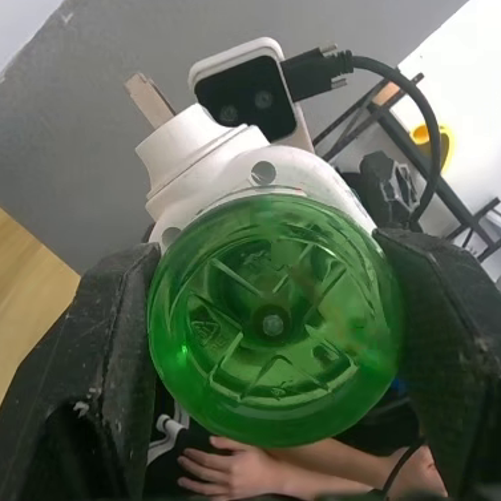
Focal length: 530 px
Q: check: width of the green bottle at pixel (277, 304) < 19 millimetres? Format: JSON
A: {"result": false}
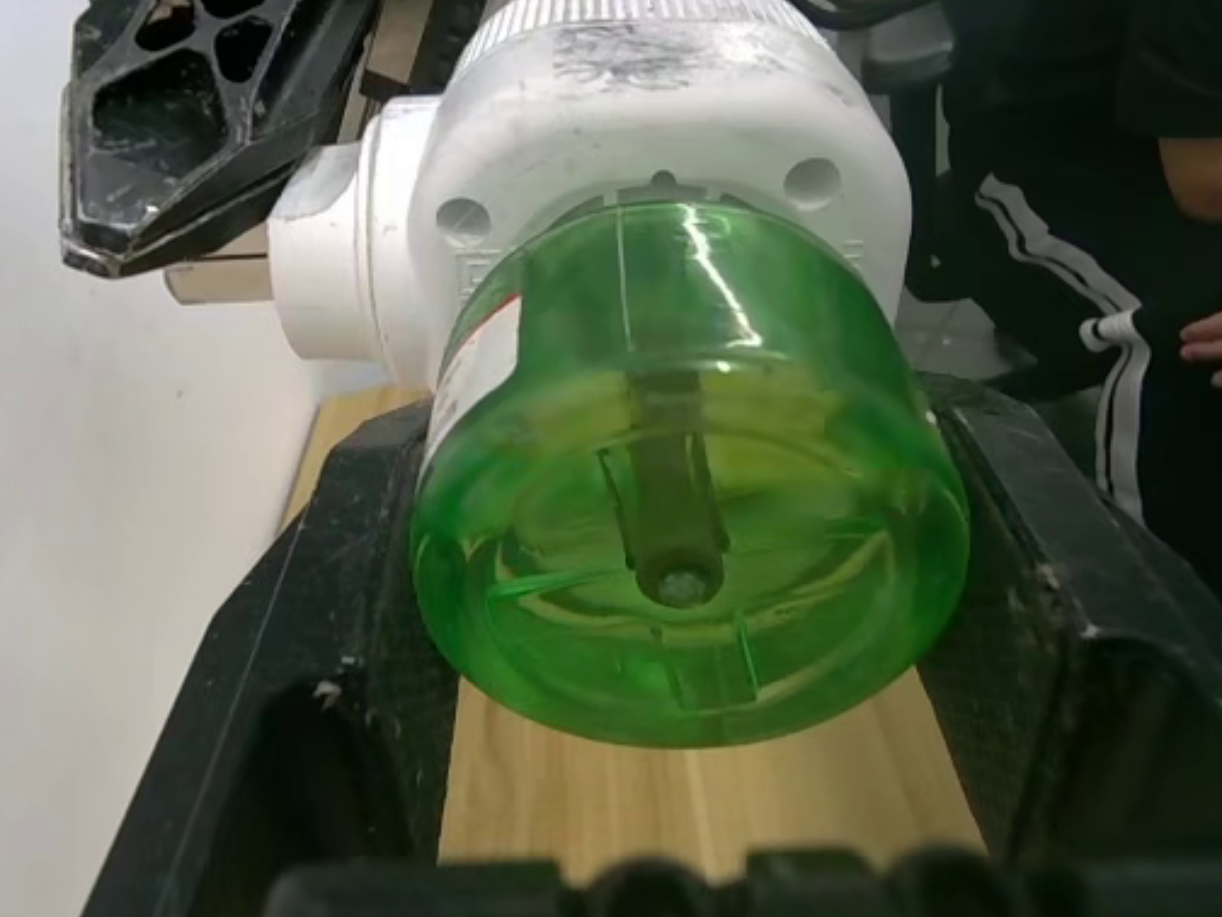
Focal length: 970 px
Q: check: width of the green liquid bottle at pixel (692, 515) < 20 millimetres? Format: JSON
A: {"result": false}
